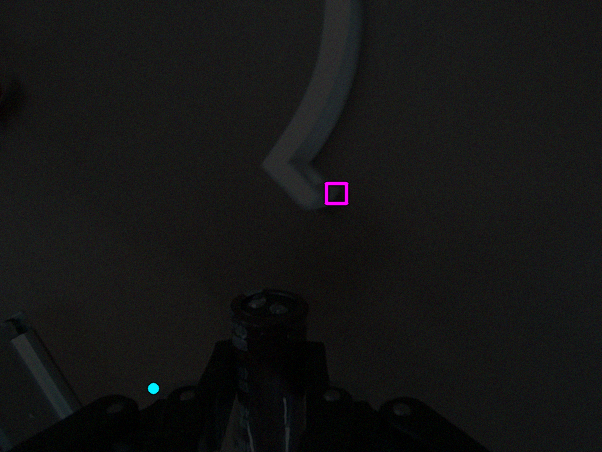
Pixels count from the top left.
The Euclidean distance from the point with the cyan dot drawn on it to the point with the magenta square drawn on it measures 15.4 cm.
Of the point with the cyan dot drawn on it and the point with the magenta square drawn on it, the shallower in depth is the point with the magenta square drawn on it.
